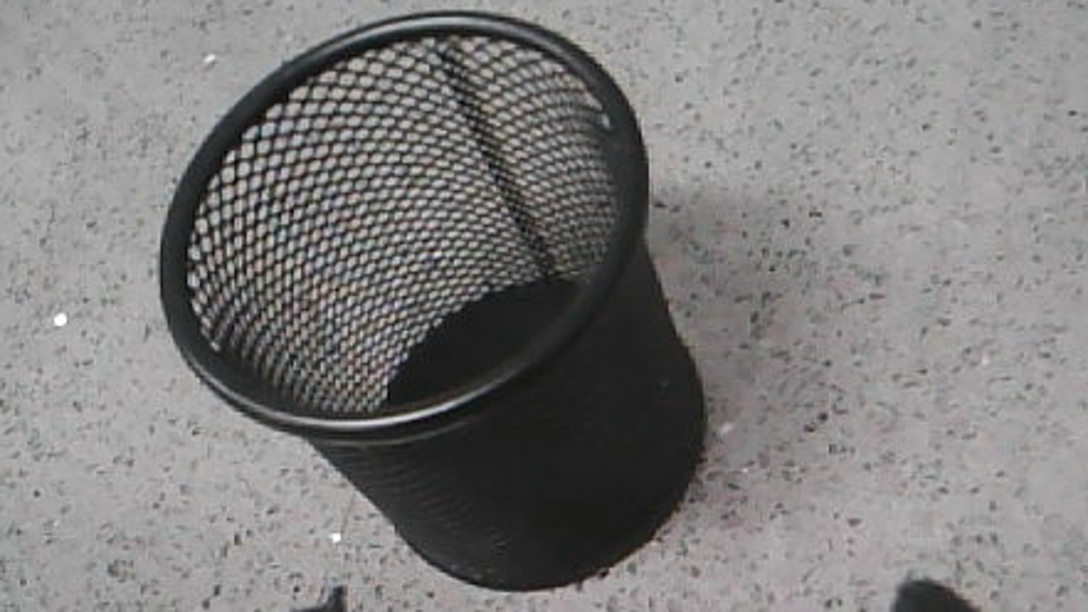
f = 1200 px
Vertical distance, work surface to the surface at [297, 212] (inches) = 3
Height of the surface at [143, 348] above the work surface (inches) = 0
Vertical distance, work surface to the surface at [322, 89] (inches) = 3
